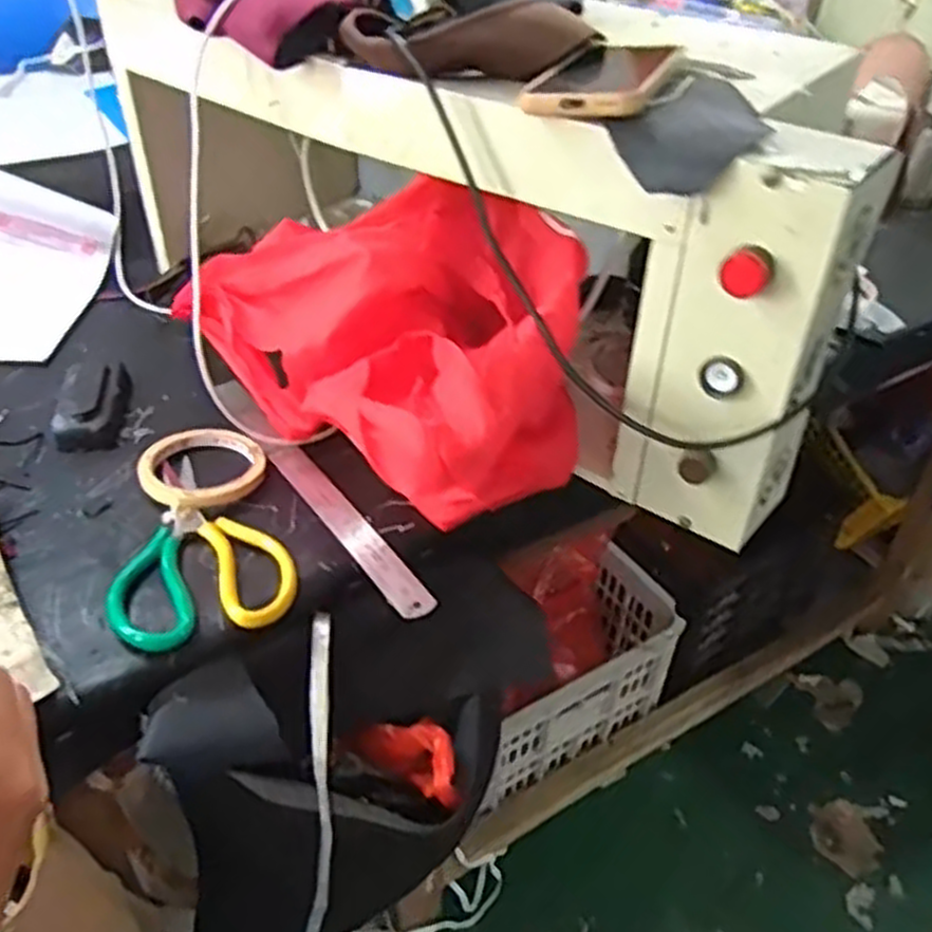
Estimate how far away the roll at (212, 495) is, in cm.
66.2
